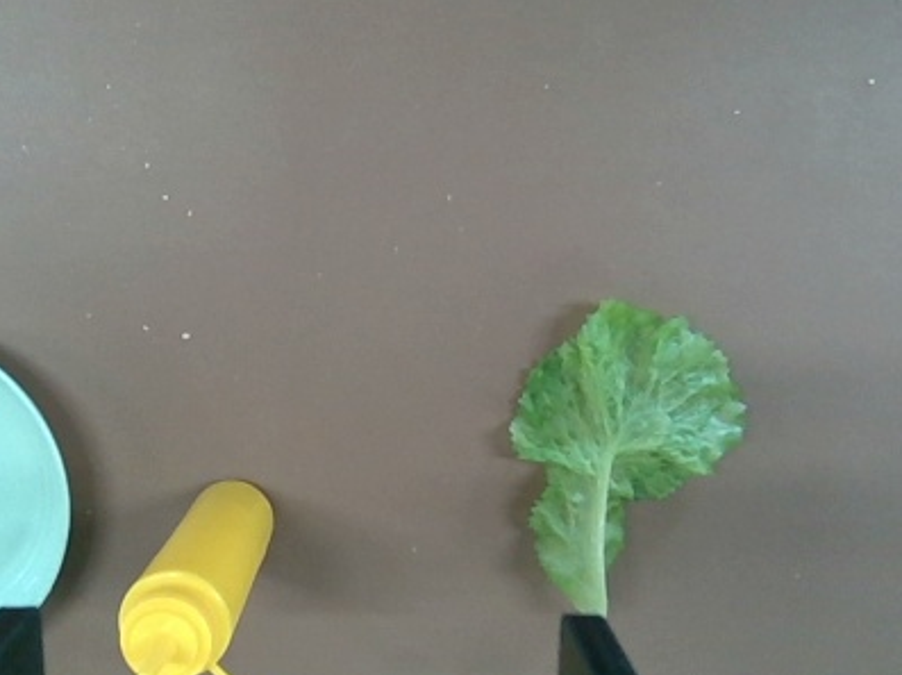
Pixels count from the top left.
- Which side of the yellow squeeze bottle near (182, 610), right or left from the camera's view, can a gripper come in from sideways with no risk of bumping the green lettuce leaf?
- Left.
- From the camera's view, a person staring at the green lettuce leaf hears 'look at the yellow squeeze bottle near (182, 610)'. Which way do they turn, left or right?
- Left.
